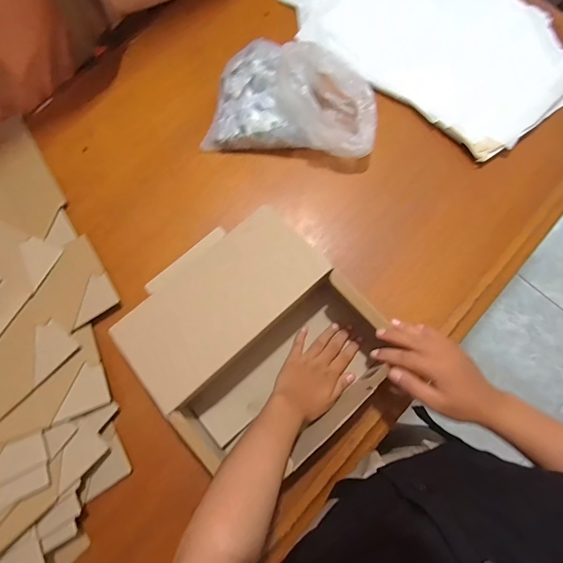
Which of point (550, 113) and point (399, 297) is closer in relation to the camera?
point (399, 297)

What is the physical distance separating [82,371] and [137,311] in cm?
14.0

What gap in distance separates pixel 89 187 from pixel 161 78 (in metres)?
0.246

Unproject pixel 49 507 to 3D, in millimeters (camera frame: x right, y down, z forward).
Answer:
(-291, 284, 452)

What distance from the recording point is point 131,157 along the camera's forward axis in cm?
61.2

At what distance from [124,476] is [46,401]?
146mm

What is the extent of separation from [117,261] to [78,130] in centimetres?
25.7

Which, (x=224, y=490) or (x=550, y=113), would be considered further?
(x=550, y=113)

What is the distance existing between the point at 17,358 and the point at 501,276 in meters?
0.716

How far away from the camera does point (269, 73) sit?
544 millimetres

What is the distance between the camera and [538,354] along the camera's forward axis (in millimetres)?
1252

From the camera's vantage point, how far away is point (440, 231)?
0.566m

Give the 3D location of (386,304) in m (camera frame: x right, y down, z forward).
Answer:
(0.157, 0.034, 0.539)

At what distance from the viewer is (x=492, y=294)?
1.850ft

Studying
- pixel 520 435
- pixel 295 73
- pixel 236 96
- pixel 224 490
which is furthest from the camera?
pixel 236 96

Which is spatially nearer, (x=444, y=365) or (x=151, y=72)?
(x=444, y=365)

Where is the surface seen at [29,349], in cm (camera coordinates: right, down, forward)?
(-34.9, 9.4, 49.8)

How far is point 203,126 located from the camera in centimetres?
63.6

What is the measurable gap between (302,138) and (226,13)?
1.115 ft

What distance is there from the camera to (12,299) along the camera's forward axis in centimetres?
51.5

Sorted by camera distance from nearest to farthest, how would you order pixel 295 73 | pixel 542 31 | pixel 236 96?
pixel 295 73
pixel 236 96
pixel 542 31

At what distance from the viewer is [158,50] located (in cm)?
67.5

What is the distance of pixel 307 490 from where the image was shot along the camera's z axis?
49.7cm
